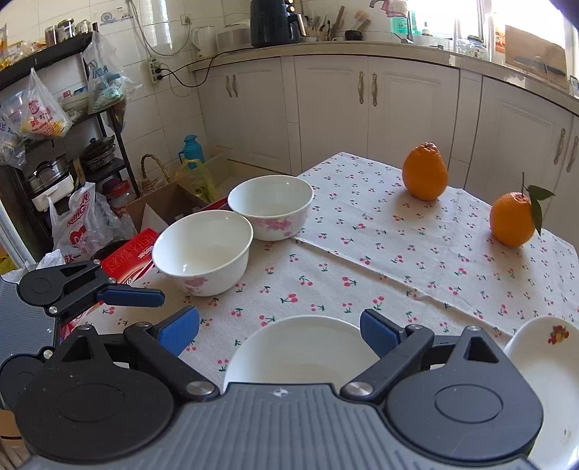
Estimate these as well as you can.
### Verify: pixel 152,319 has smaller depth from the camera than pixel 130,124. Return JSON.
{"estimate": true}

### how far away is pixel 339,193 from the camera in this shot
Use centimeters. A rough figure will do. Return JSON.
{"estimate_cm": 43}

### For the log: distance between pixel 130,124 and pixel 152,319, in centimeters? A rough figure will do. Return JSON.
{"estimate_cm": 160}

